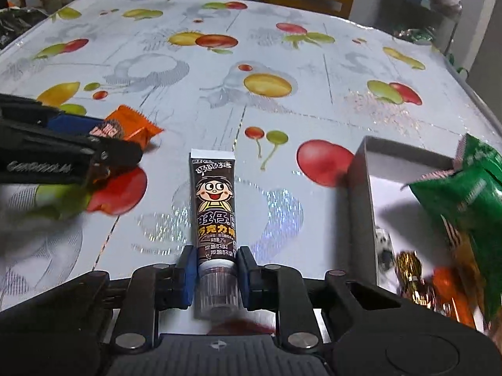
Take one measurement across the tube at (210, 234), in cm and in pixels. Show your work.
Physical size ≈ 2.0 cm
Edges: (195, 235), (235, 234)
Size in the image = √((235 - 195)² + (235 - 234)²) = 40 px
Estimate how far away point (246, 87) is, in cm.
30.4
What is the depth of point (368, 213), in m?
0.16
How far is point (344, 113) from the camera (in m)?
0.28
